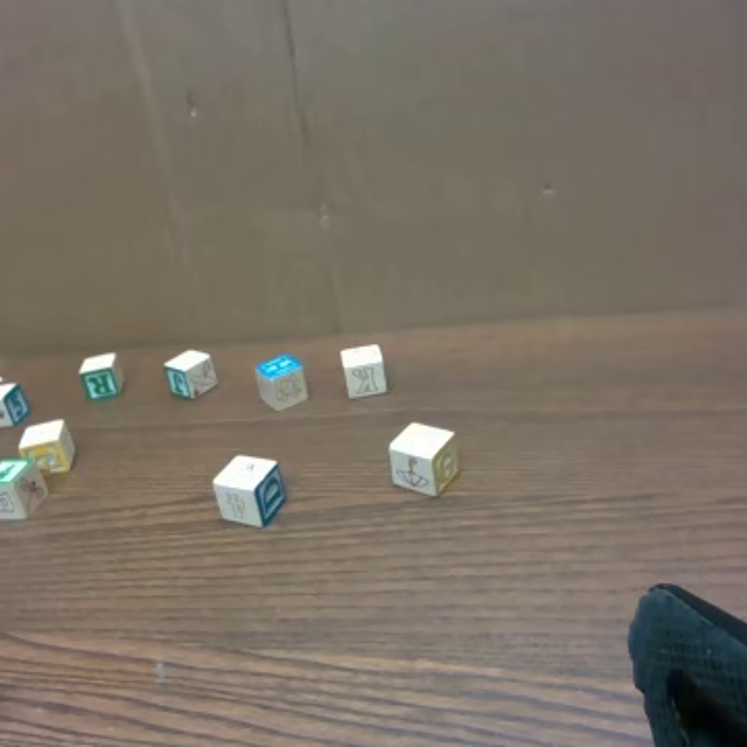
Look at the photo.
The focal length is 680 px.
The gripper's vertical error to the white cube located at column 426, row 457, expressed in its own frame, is 0.139 m down.
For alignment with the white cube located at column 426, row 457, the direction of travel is right.
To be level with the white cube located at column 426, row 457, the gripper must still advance 0.267 m.
